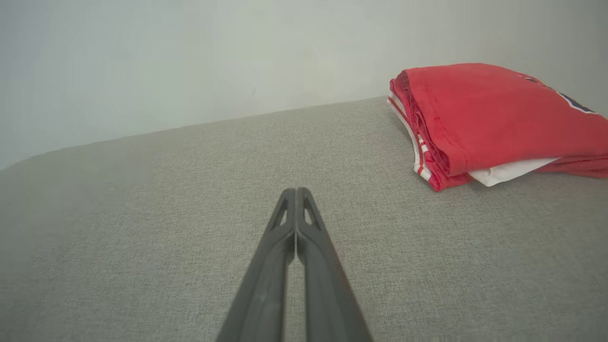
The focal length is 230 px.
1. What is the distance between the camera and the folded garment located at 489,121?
20.9 centimetres.
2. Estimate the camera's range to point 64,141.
62.5 centimetres.
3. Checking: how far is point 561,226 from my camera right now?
17.7 centimetres.
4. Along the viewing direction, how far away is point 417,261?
17.3 centimetres.
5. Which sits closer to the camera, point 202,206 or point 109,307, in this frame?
Point 109,307.
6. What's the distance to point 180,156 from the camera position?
33.0 centimetres.
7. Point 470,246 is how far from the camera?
17.5 centimetres.
